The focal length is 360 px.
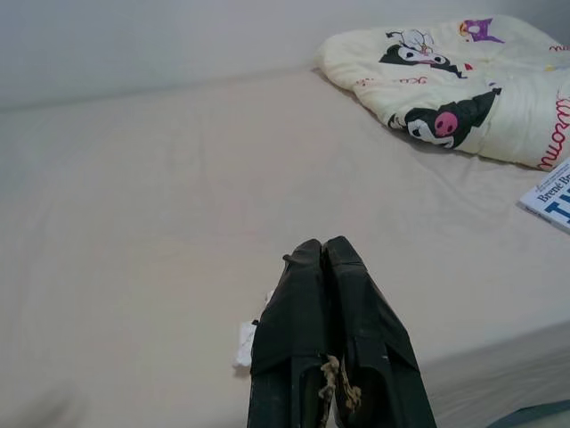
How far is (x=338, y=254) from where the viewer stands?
0.091 metres

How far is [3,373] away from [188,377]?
20.6 centimetres

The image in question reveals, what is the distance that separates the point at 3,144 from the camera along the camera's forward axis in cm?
80.1

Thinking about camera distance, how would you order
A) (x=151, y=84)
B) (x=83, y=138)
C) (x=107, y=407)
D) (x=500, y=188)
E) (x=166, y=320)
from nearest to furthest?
(x=107, y=407) → (x=166, y=320) → (x=500, y=188) → (x=83, y=138) → (x=151, y=84)

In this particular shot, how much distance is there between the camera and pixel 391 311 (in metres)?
0.074

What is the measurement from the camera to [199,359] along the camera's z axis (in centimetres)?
39.2

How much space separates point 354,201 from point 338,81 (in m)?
0.433

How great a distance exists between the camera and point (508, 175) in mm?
606

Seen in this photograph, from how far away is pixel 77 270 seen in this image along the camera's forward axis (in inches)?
19.44

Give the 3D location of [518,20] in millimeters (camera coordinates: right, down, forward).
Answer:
(644, -522, 996)

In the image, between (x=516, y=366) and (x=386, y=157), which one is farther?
(x=386, y=157)

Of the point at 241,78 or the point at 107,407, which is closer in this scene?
the point at 107,407

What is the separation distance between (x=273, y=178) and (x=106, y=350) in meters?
0.362

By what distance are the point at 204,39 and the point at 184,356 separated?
2.631 feet

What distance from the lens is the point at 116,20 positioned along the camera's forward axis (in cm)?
85.8

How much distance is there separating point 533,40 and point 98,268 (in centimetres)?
114.1

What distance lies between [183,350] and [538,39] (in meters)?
1.122

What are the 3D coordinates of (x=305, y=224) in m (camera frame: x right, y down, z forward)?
(0.029, 0.022, 0.541)

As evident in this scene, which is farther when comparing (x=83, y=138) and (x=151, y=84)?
(x=151, y=84)

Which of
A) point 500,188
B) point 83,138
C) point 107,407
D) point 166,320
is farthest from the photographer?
point 83,138

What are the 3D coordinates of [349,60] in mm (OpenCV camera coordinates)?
(157, -371, 894)

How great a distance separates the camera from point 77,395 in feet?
1.207

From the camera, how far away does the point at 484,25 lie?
985 mm
